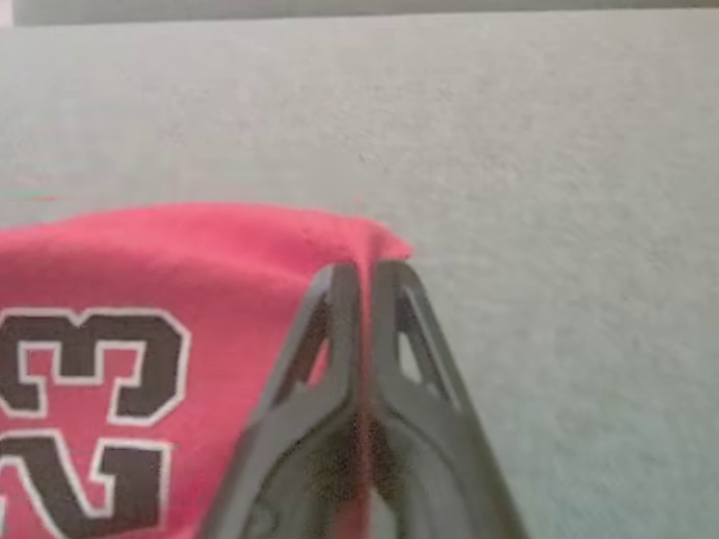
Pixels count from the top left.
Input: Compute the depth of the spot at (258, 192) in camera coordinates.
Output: 269 millimeters.
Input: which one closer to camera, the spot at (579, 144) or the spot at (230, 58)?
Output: The spot at (579, 144).
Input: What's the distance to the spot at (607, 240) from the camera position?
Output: 232 millimeters.
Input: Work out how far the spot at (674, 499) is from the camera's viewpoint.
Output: 177 millimeters.
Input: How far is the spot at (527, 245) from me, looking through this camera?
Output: 234 millimeters.
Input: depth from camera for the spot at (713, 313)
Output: 209 millimeters.
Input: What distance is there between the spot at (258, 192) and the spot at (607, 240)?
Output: 118 millimeters.
